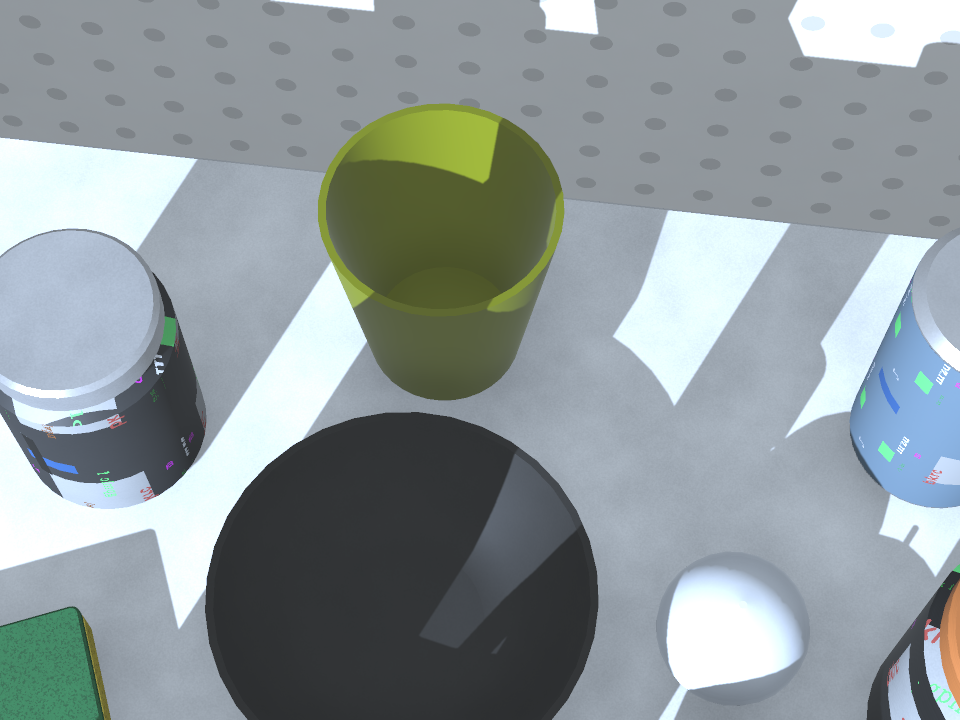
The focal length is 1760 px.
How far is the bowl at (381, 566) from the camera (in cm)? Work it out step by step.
Physical span ≈ 14.3 cm
Edge pixels: (209, 566), (595, 566)
Span in pixels = 595 − 209 = 386 px
Depth = focal length × physical span / span in pixels = 1760 × 14.3 / 386 = 65.2 cm
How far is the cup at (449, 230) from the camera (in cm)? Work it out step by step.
Physical span ≈ 11.5 cm
Edge pixels: (396, 111), (510, 365)
Span in pixels = √((510 − 396)² + (365 − 111)²) = 278 px
Depth = focal length × physical span / span in pixels = 1760 × 11.5 / 278 = 72.8 cm
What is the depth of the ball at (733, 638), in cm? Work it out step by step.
Physical span ≈ 5.5 cm
Edge pixels: (733, 552), (733, 705)
Span in pixels = 705 − 552 = 153 px
Depth = focal length × physical span / span in pixels = 1760 × 5.5 / 153 = 63.3 cm
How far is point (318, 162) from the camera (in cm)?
105.4
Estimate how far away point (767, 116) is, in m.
0.95
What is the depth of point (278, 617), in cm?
67.4
